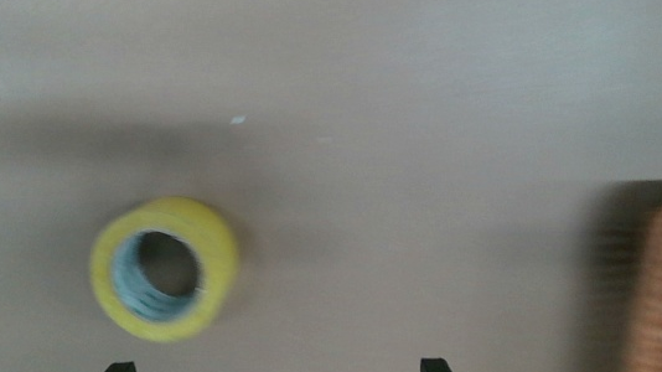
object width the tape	4.4 inches
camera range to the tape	14.7 inches
